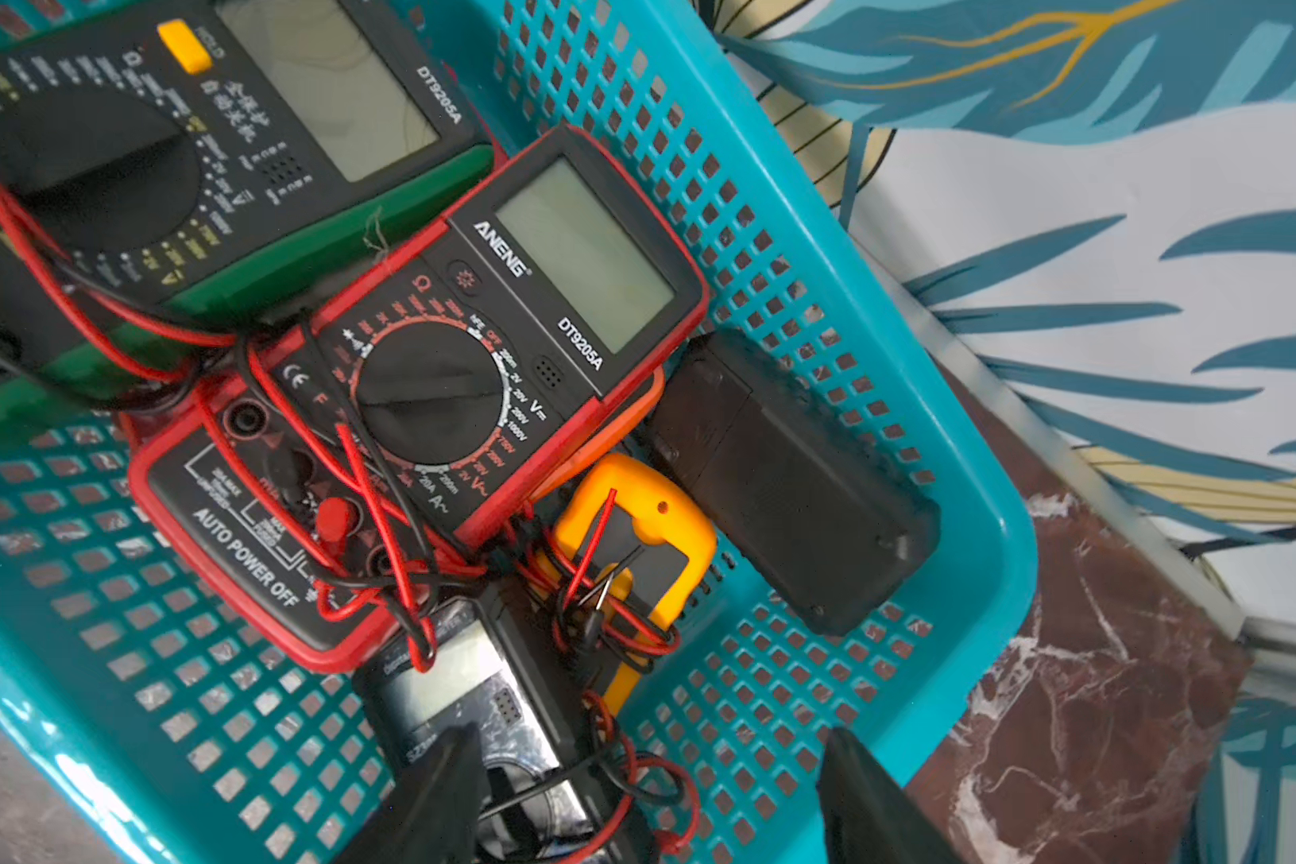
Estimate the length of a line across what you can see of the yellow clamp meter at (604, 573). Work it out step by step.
Actual size ≈ 6.0 cm
Edges: (554, 544), (677, 616)
Apparent size = √((677 - 554)² + (616 - 544)²) = 143 px
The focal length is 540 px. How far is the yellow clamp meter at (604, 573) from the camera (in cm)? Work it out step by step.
Depth = focal length × actual size / apparent size = 540 × 6.0 / 143 = 22.7 cm
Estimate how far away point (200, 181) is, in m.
0.15
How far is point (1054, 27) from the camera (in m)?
0.20
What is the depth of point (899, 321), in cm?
19.0
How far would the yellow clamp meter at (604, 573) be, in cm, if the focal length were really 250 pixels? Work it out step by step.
Depth = focal length × actual size / apparent size = 250 × 6.0 / 143 = 10.5 cm
